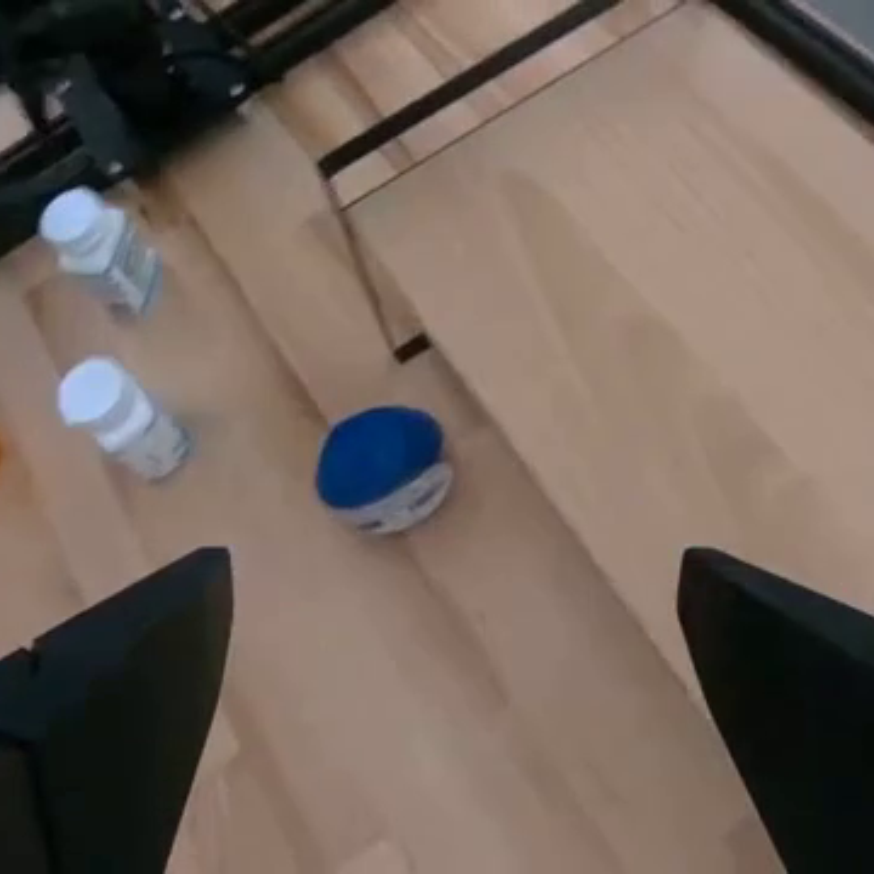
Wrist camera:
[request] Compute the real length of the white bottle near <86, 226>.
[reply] It comes to about 3.6 in.
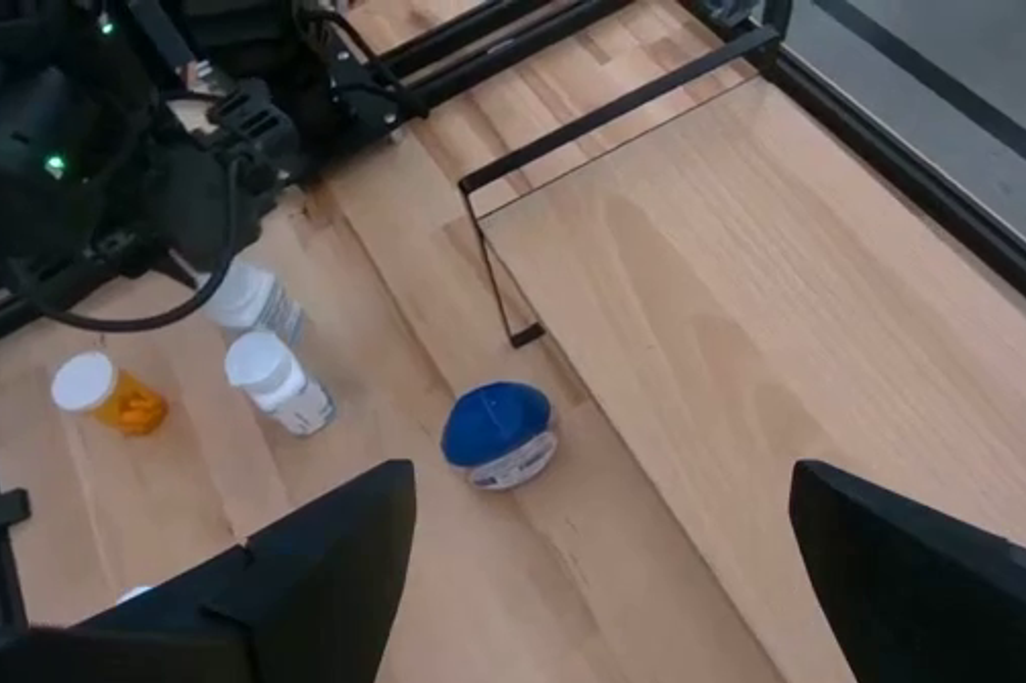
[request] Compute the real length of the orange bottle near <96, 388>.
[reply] It comes to about 3.0 in.
